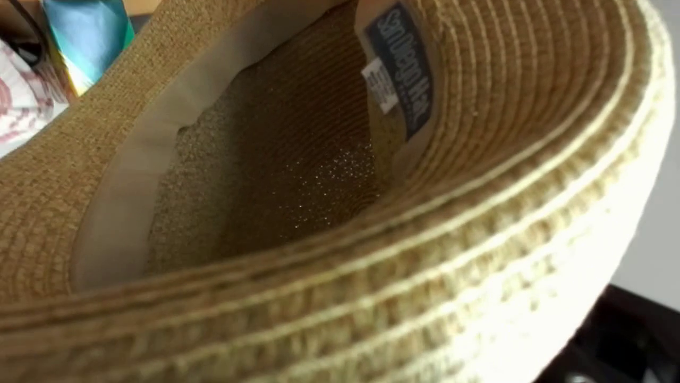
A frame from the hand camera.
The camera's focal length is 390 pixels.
The camera is separated from pixel (588, 356) by 7.5 cm.
